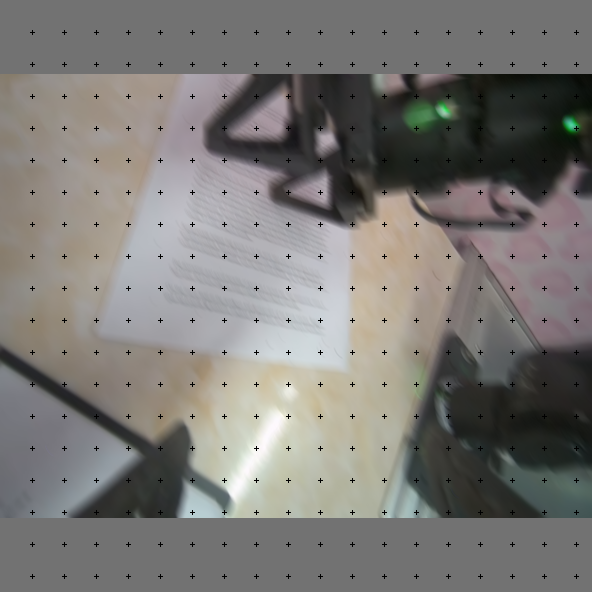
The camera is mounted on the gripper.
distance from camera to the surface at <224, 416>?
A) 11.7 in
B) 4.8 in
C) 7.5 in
C
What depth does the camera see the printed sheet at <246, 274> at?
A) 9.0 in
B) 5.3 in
A
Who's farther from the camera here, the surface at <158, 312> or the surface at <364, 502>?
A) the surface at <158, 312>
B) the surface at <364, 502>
B
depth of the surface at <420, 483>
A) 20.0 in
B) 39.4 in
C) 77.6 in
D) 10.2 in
D
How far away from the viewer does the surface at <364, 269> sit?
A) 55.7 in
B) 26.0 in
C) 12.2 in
C
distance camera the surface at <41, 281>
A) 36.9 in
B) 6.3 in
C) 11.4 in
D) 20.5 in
B
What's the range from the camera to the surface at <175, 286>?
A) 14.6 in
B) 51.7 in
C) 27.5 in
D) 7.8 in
D
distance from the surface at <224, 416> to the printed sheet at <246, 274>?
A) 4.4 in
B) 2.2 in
A
